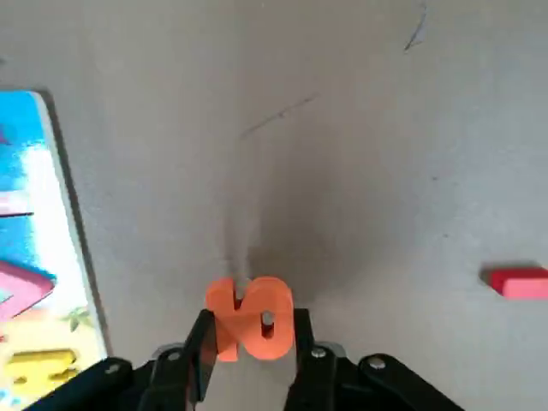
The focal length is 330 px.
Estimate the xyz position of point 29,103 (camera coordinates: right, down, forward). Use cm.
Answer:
(-11.4, -4.8, 15.3)

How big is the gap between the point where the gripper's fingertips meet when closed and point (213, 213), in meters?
0.058

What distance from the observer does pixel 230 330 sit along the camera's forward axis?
144mm

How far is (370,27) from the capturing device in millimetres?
151

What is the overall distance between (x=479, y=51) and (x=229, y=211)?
0.465 feet

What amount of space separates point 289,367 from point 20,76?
0.205 m

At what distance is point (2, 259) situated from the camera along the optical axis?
6.74 inches

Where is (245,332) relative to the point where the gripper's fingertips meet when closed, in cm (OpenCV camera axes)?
(-0.4, 0.0, -1.1)

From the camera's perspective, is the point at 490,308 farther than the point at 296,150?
Yes

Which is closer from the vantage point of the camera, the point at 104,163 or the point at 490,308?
the point at 104,163

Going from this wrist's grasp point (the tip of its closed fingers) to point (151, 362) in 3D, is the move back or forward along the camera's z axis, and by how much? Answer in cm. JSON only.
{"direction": "back", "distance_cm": 4.9}

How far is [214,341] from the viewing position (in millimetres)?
138

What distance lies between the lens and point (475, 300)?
0.608 feet

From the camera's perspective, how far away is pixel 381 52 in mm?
154

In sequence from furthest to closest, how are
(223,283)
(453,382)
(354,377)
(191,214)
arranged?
(453,382)
(191,214)
(223,283)
(354,377)

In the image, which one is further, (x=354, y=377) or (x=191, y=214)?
(x=191, y=214)

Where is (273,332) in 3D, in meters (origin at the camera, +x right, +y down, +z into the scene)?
(-0.001, 0.055, 0.144)

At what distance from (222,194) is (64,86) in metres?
0.090

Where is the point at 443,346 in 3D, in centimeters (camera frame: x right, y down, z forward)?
(9.9, 8.1, 19.2)

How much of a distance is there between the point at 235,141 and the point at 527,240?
163 mm

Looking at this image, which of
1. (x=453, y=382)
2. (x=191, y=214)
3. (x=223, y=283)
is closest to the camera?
(x=223, y=283)

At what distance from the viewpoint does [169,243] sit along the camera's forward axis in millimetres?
175

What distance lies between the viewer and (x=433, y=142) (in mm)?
164

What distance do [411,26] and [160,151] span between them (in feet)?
0.433

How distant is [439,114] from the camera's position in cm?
16.1

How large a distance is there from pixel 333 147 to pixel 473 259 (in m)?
0.099

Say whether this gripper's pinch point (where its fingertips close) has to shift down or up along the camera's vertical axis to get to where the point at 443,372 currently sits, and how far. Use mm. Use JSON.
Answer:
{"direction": "down", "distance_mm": 44}
